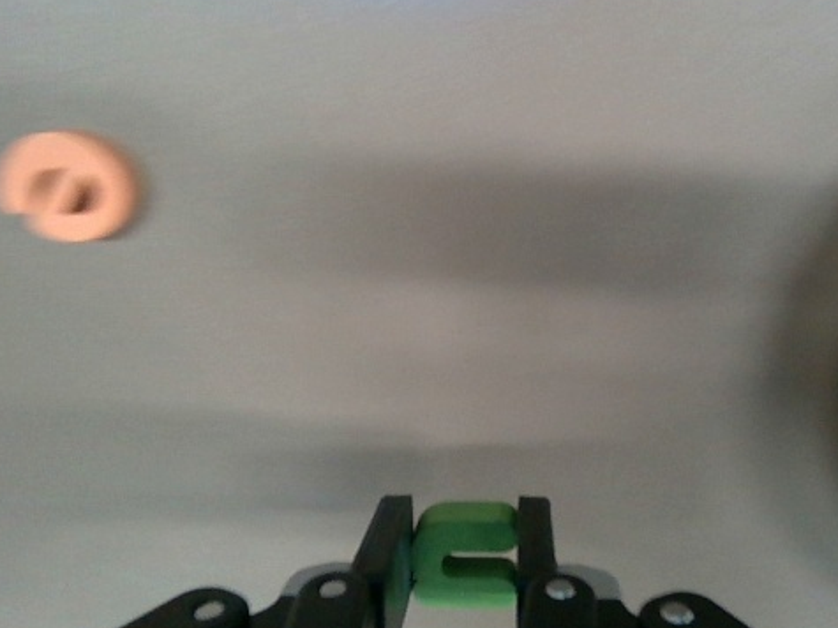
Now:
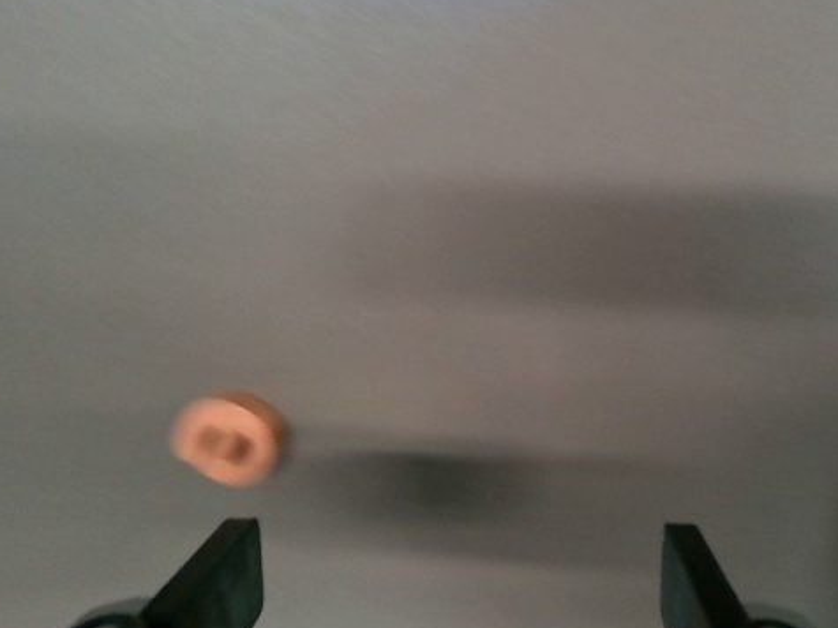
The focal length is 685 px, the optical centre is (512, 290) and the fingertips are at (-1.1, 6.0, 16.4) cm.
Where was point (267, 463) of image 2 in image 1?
[116, 212]
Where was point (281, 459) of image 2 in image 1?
[136, 210]
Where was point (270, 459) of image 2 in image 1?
[121, 208]
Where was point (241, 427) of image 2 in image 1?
[89, 168]
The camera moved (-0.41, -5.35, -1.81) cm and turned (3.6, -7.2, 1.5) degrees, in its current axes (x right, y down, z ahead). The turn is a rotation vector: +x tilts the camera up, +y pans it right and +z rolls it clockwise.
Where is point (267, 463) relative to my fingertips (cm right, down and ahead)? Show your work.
In image 1: (116, 212)
Lens distortion: small
Corrected for the turn = (116, 212) rotated by (-3.6, 7.2, -1.5) degrees = (224, 267)
Parallax in y = 267 - 463 = -196 px
Pixels from centre = 267 - 290 = -23 px
Depth = (focal length * move down - pixels from centre * move ahead) / parallax = (685 * (-5.35) - (-23) * (-1.81)) / (-196) = (-3664.75 - 41.63) / (-196) = -3706.38 / (-196) = 18.9 cm
Right of the camera = (x - centre x) * depth / focal length = (267 - 512) * 18.9 / 685 = -6.8 cm
Down from the camera = (y - centre y) * depth / focal length = (463 - 290) * 18.9 / 685 = 4.8 cm
Offset = (right, down, depth) - fingertips = (-6.8, 4.8, 18.9) - (-1.1, 6.0, 16.4) = (-5.7, -1.2, 2.5) cm
Between the fingers? no
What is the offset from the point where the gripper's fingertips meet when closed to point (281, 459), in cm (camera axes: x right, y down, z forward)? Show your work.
In image 1: (136, 210)
Lens distortion: small
Corrected for the turn = (136, 210) rotated by (-3.6, 7.2, -1.5) degrees = (242, 265)
Parallax in y = 265 - 459 = -194 px
Pixels from centre = 265 - 290 = -25 px
Depth = (focal length * move down - pixels from centre * move ahead) / parallax = (685 * (-5.35) - (-25) * (-1.81)) / (-194) = (-3664.75 - 45.25) / (-194) = -3710 / (-194) = 19.1 cm
Right of the camera = (x - centre x) * depth / focal length = (281 - 512) * 19.1 / 685 = -6.4 cm
Down from the camera = (y - centre y) * depth / focal length = (459 - 290) * 19.1 / 685 = 4.7 cm
Offset = (right, down, depth) - fingertips = (-6.4, 4.7, 19.1) - (-1.1, 6.0, 16.4) = (-5.3, -1.3, 2.7) cm
Between the fingers? no
